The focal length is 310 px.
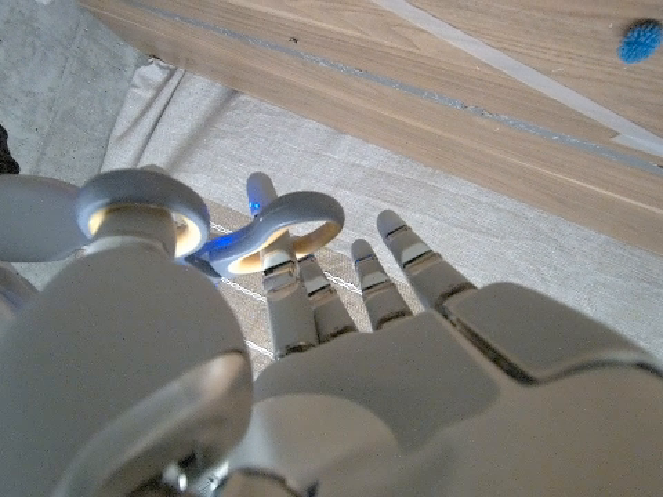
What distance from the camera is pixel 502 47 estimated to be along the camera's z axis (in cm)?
28.8

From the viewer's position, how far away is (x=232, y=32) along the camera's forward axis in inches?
18.93

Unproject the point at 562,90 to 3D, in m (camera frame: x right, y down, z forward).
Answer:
(0.209, -0.133, 0.307)

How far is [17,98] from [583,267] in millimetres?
1206

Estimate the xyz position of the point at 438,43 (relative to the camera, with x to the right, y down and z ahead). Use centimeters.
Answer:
(10.2, -18.3, 31.5)

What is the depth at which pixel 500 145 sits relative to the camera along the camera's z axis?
454 millimetres

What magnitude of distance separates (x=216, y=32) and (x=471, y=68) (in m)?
0.415

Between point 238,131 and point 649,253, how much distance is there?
847 mm

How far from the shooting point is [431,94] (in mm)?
406

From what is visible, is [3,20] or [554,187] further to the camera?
[3,20]

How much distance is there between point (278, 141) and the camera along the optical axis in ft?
2.434

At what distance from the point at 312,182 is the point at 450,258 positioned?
333mm

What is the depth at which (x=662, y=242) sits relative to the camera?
0.523 meters

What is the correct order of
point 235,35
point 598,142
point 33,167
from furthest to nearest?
point 33,167 → point 235,35 → point 598,142

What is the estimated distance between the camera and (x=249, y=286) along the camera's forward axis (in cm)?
73.9

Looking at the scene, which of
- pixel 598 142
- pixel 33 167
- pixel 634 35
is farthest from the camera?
pixel 33 167

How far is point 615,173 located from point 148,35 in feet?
2.880

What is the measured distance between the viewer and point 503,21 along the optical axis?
0.262 metres

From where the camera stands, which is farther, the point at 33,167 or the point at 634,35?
the point at 33,167

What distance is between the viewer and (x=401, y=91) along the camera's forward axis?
43.1 cm

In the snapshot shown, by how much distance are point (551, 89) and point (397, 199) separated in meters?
0.371

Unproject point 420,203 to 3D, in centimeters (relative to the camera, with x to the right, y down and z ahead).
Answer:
(18.1, -8.5, 66.2)
